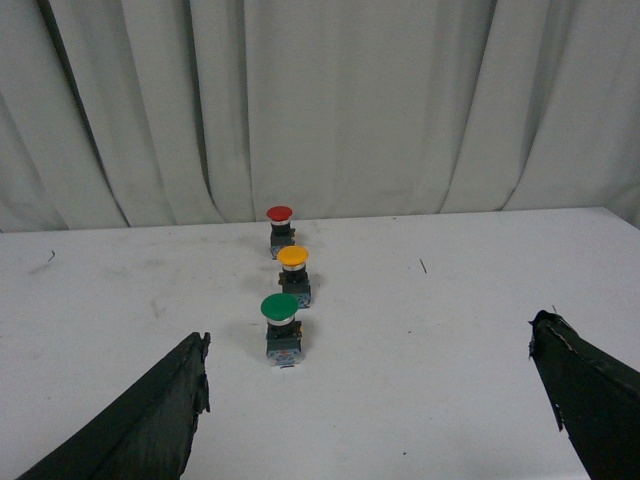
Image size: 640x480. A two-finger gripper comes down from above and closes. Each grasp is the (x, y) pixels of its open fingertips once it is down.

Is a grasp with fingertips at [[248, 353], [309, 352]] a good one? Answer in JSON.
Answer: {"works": false, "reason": "misses"}

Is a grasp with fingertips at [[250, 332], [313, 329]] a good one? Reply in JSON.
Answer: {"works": true}

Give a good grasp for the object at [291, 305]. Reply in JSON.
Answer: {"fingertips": [[254, 327], [310, 326]]}

